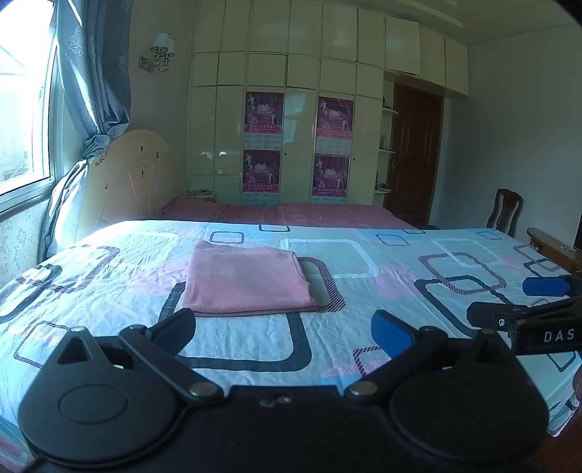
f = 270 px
From the camera's point of view, is the wooden chair at (504,213) more than 4 m away?
no

How far away does the pink garment at (247,284) sit from the point where this was shot?
0.50 m

How much more remote from the camera is the wardrobe at (291,109) than the pink cover at (291,213)?
0.50 m

Do you think the cream headboard at (127,175) or the patterned bed sheet at (382,262) is closer to the camera?
the patterned bed sheet

So is the curtain at (69,197) further from the camera than 1.8 m, would you say?
no

i need the depth for pixel (125,162)
1.24 m

Next: pixel (402,63) or the door at (415,153), which is closer to the camera?
pixel (402,63)

